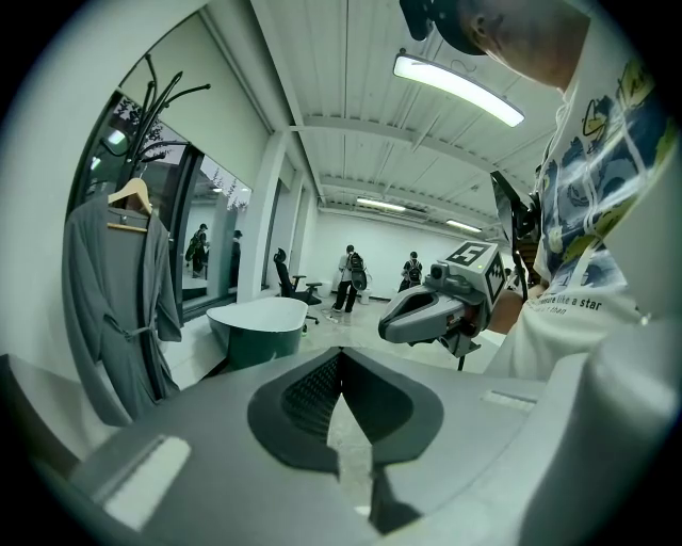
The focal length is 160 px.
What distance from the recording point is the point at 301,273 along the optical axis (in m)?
3.527

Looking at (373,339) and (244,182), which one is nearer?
(244,182)

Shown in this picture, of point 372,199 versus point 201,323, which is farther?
point 372,199

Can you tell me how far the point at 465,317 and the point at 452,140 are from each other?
2475 millimetres

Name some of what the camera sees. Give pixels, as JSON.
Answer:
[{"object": "robe", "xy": [115, 303]}]

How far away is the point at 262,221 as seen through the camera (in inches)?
63.32

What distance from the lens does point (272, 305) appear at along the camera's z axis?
5.647 ft

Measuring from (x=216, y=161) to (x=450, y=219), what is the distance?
14.933 feet

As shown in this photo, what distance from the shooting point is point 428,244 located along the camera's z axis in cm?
409.3

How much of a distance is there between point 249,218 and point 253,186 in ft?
1.184

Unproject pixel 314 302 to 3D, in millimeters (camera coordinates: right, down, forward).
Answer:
(-366, 432, 2206)

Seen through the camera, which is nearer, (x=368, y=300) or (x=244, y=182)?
(x=244, y=182)

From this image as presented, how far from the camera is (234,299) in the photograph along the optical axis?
5.559ft

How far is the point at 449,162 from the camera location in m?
1.890

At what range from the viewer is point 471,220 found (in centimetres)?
328.0

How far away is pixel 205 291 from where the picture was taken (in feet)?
4.656

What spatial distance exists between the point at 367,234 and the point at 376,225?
1.126 feet

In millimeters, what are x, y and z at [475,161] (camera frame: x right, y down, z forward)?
(1805, -1477, 1522)
